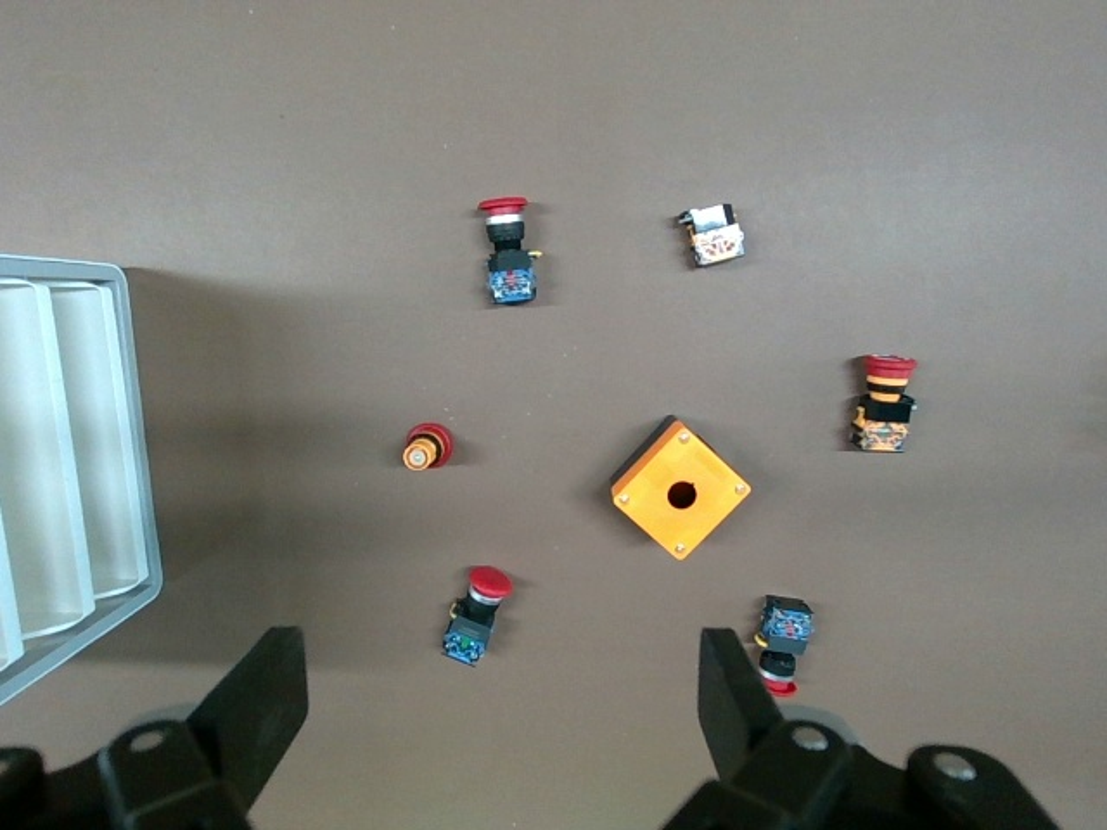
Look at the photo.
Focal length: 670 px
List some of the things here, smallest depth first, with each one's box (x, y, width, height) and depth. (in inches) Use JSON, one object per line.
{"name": "gray plastic tray", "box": [0, 254, 163, 450], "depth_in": 19.6}
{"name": "blue toy figure", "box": [479, 197, 62, 107], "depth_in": 19.9}
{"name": "yellow block", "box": [611, 418, 140, 142], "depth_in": 20.1}
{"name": "red cylindrical object", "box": [406, 422, 47, 47], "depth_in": 21.6}
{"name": "blue toy figure", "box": [443, 565, 69, 101], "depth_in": 22.1}

